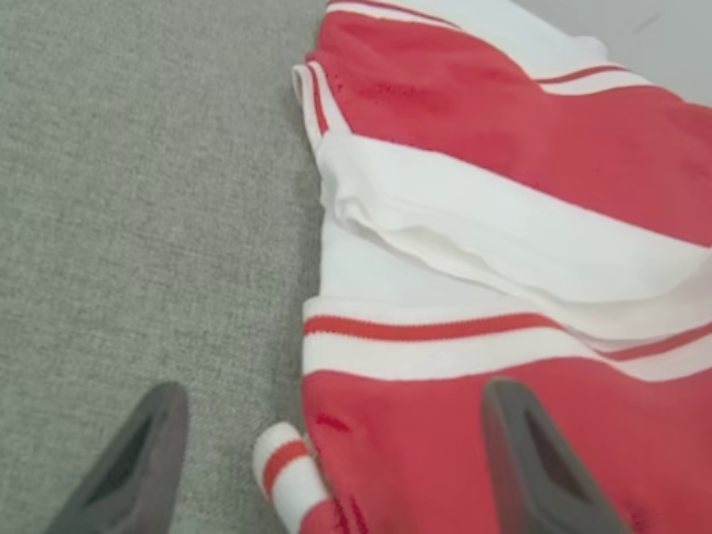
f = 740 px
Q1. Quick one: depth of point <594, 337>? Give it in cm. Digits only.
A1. 19.6

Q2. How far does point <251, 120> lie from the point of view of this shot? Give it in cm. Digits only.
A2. 22.2

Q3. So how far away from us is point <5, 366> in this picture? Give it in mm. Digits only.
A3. 137

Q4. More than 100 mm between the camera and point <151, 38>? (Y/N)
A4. Y

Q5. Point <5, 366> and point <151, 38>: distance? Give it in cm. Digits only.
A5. 13.4

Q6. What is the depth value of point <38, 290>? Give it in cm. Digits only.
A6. 15.1

